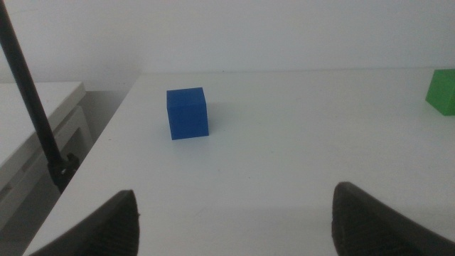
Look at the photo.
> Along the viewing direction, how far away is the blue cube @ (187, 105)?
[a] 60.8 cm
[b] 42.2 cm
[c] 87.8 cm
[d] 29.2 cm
b
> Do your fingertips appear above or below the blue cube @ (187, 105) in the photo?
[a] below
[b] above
a
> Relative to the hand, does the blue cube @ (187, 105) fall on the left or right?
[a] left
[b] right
a
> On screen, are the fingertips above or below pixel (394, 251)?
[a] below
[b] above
b
